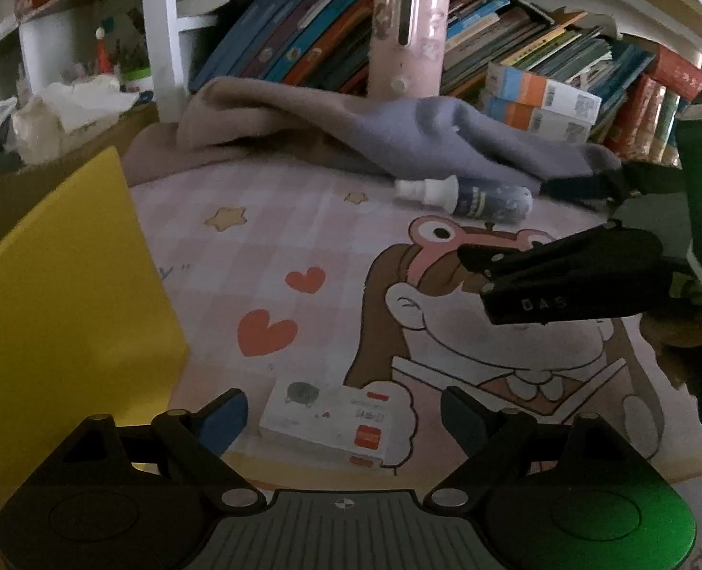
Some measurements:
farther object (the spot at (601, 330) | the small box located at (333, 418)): spot at (601, 330)
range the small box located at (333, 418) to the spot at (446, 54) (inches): 17
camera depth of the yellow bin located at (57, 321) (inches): 3
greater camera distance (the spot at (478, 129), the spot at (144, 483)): spot at (478, 129)
